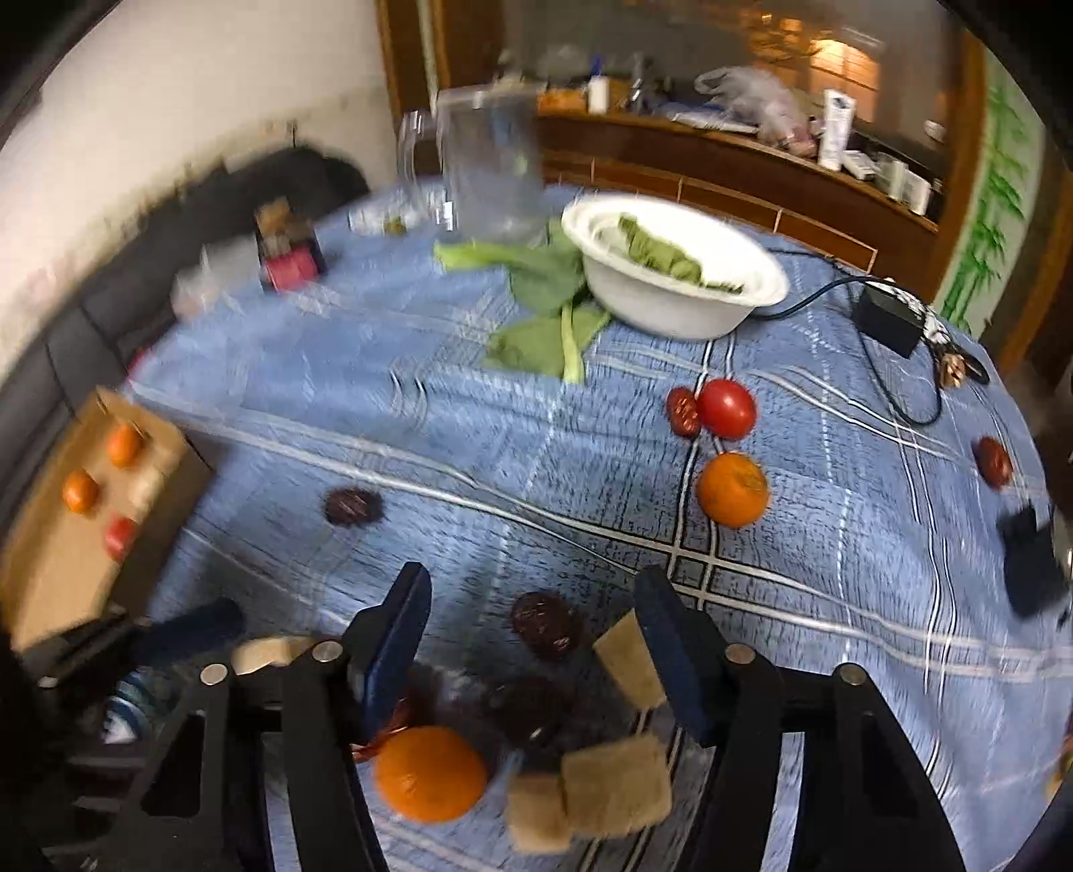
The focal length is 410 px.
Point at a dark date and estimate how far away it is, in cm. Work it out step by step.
Pixel: (545, 624)
Endpoints: (523, 644), (570, 604)
Span in the image = √((570 - 523)² + (644 - 604)²) = 62 px
Physical span ≈ 2.2 cm
Distance = focal length × physical span / span in the image = 410 × 2.2 / 62 = 14.5 cm
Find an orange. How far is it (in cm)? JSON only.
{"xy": [428, 772], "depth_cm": 9.4}
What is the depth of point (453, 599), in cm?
15.5
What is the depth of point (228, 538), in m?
0.17
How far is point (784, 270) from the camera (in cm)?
30.7
